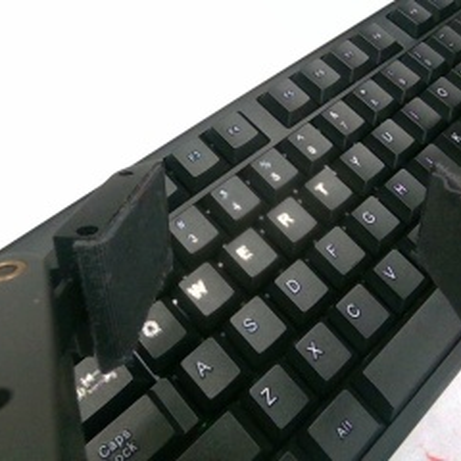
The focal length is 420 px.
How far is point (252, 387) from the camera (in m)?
0.12
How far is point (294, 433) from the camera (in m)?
0.12
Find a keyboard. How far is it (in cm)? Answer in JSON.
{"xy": [308, 346], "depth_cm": 12.7}
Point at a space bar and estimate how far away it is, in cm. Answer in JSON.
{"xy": [398, 369], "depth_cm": 12.9}
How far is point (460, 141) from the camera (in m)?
0.17
